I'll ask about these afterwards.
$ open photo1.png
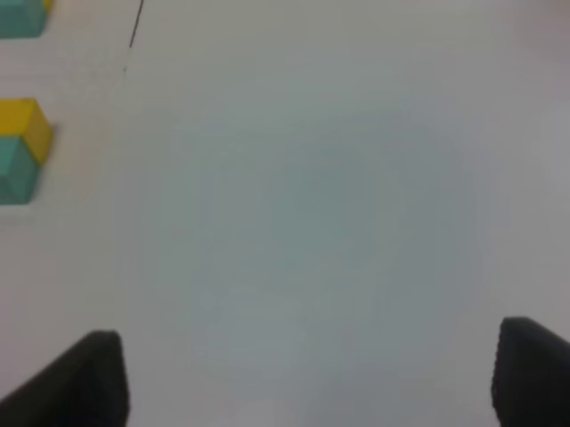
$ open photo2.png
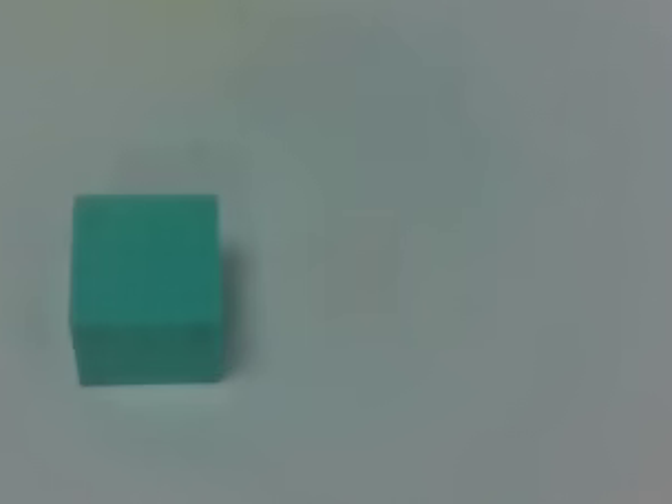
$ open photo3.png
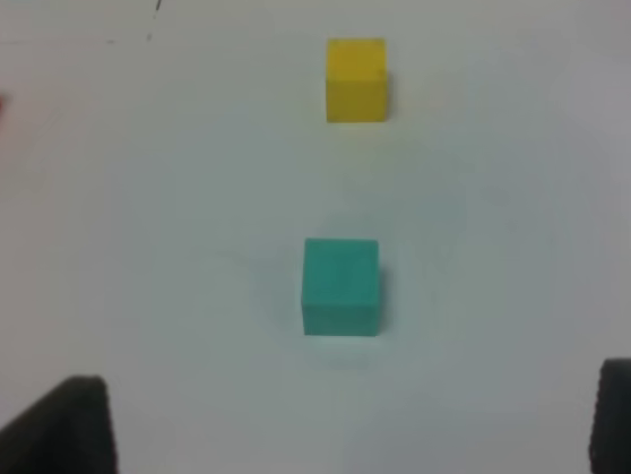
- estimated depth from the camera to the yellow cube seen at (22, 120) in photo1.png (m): 0.434
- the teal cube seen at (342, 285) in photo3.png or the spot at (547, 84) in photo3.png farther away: spot at (547, 84) in photo3.png
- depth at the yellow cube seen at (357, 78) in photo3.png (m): 0.444
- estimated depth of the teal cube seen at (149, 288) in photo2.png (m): 0.356
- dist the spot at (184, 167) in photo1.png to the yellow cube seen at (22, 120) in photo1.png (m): 0.130
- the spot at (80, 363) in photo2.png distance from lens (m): 0.367
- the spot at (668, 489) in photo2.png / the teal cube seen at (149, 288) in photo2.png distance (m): 0.149
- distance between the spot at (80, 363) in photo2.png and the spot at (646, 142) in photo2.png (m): 0.195
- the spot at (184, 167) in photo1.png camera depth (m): 0.451
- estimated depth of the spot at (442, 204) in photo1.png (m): 0.424
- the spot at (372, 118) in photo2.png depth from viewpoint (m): 0.436
